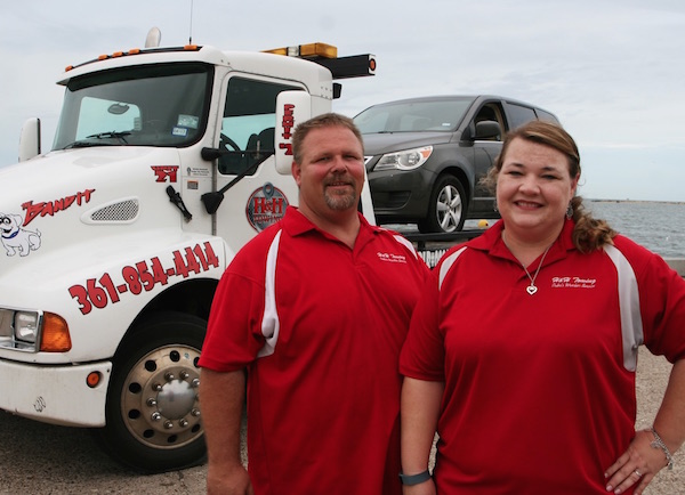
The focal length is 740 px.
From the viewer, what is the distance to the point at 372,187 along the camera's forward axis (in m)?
6.61

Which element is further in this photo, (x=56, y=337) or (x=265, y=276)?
(x=56, y=337)

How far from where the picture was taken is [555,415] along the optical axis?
203 centimetres

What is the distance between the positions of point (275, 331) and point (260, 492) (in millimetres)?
551

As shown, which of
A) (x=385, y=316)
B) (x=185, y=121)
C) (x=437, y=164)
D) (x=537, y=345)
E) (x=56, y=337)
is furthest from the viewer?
(x=437, y=164)

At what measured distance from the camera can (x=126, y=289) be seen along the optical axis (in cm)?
394

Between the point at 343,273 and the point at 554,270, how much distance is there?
0.67 meters

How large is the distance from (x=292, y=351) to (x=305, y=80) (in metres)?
3.34

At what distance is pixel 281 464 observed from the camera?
2355 millimetres

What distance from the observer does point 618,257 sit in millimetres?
2111

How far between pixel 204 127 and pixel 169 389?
66.1 inches

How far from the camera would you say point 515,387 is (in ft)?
6.75

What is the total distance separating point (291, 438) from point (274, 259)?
1.87ft

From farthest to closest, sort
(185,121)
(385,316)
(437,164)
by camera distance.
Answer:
(437,164)
(185,121)
(385,316)

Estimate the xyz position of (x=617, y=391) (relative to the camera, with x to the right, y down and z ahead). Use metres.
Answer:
(0.78, 0.41, 2.09)

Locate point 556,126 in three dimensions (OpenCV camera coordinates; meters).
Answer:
(0.65, -0.37, 2.23)

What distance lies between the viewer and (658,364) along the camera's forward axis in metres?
7.45

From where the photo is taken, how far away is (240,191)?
4.87 m

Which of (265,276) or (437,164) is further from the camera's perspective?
(437,164)

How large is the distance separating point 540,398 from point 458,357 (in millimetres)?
253

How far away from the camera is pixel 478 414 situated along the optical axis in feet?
6.96

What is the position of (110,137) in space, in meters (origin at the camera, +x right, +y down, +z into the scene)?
(-1.53, -0.72, 4.84)

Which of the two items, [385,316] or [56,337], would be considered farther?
[56,337]
